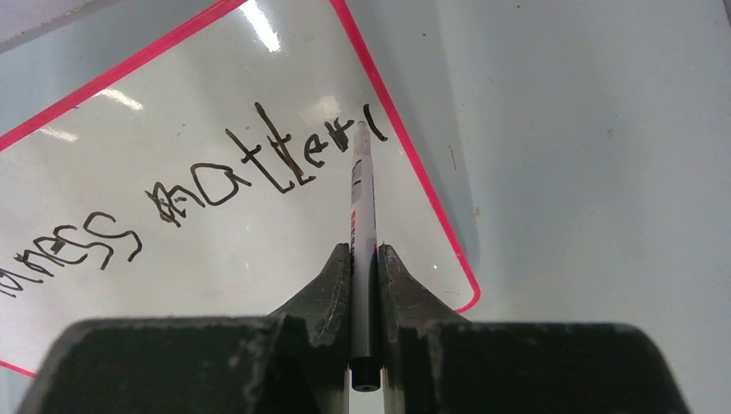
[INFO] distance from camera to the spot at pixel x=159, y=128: 20 cm
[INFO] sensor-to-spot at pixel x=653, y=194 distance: 32 cm
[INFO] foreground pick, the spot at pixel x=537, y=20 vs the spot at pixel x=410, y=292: the spot at pixel x=410, y=292
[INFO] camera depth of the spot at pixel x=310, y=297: 9 cm
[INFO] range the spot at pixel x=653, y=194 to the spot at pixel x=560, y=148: 8 cm
